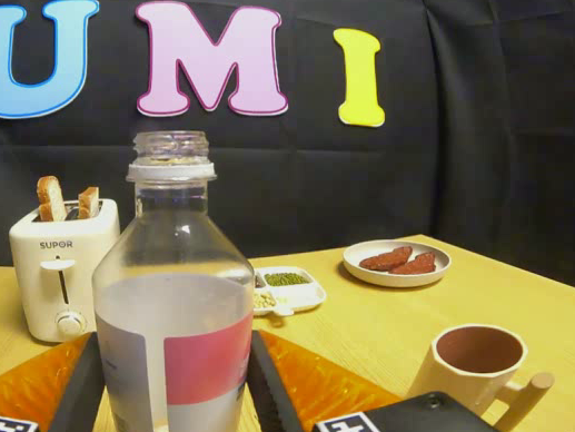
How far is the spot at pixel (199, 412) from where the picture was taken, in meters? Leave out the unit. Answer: 0.114
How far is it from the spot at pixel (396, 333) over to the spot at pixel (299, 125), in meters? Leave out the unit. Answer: 0.578
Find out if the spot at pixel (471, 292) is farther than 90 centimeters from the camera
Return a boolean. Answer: false
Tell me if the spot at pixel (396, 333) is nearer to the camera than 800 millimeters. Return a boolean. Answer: true
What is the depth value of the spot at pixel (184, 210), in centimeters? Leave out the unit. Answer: 11.6
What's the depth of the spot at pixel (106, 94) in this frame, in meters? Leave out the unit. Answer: 0.597
